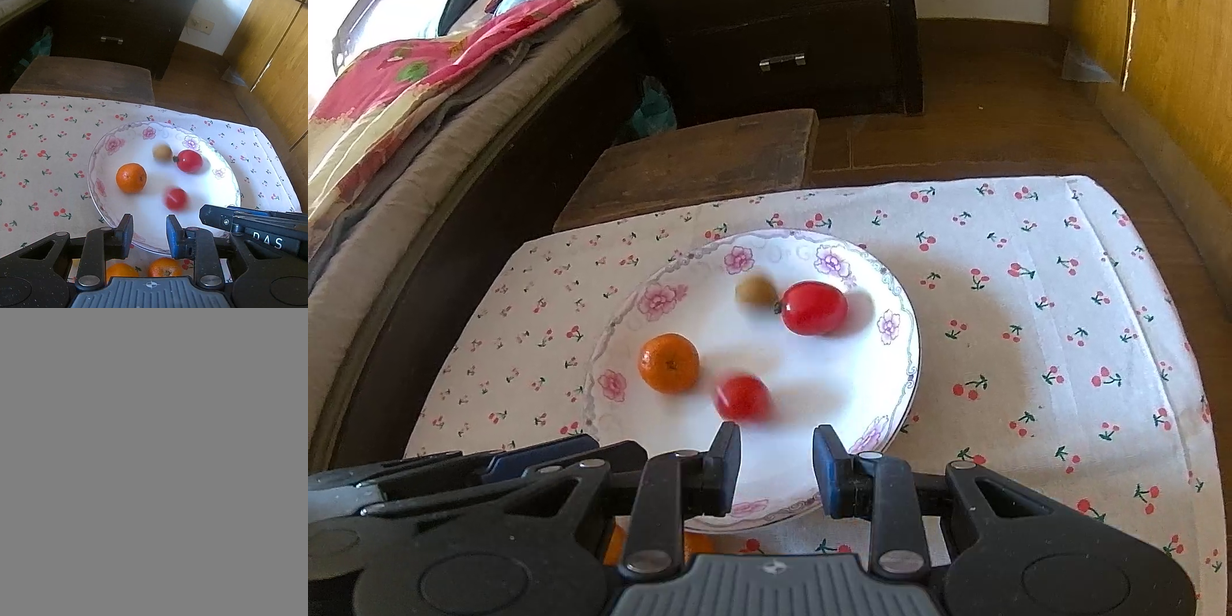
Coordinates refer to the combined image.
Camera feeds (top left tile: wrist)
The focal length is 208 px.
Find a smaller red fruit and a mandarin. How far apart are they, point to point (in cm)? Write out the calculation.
Smaller red fruit: pixel (176, 198), depth ≈ 23.6 cm
Mandarin: pixel (130, 177), depth ≈ 22.1 cm
Gap across the image ≈ 5.6 cm
Depth gap = 23.6 - 22.1 = 1.5 cm
Distance = √(gap across the image² + depth gap²) = √(5.6² + 1.5²) = 5.8 cm
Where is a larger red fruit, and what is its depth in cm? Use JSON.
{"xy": [189, 161], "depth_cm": 26.4}
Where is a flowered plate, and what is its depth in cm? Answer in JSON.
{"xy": [111, 151], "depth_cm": 25.1}
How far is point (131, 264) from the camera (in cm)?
19.5
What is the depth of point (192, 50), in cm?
115.1
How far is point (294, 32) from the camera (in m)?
0.604
